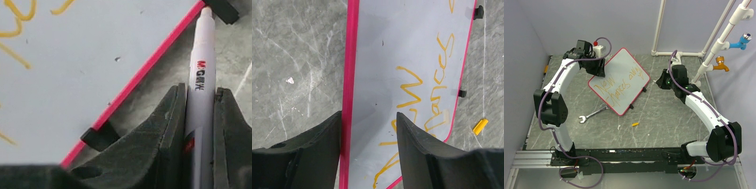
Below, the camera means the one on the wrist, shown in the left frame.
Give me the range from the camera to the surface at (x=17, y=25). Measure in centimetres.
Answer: 32.7 cm.
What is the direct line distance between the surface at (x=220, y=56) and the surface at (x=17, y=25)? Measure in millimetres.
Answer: 157 mm.
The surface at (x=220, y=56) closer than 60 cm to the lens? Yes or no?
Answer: Yes.
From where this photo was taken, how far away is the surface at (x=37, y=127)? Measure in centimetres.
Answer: 36.3 cm.
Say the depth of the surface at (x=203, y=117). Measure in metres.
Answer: 0.110 m.
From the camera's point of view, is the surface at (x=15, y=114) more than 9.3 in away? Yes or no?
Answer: Yes.
